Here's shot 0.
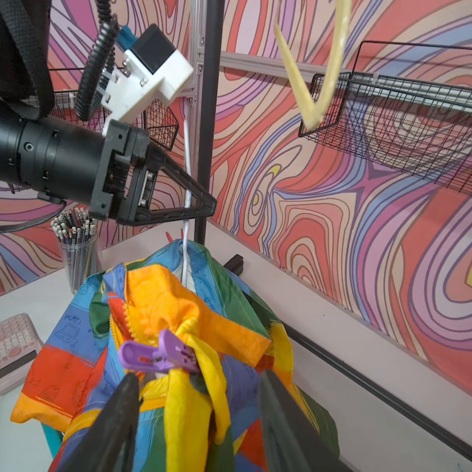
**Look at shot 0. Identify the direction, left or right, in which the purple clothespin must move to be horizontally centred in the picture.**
right

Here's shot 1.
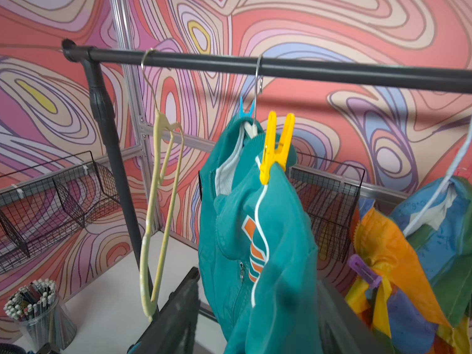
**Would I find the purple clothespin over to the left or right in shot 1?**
right

